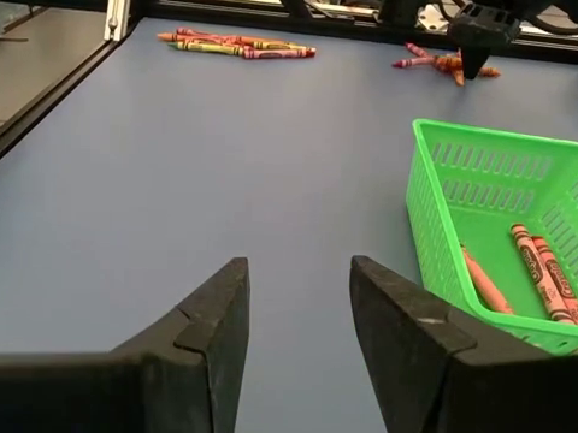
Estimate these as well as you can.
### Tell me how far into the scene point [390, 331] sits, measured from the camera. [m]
Approximately 0.082 metres.

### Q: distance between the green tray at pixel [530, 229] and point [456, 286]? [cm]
Approximately 14.1 centimetres.

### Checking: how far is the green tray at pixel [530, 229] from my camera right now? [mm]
Approximately 271 millimetres.

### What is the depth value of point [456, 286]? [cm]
Approximately 16.5 centimetres.

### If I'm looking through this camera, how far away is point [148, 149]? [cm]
Approximately 29.2 centimetres.

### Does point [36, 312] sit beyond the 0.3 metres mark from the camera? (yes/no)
No.

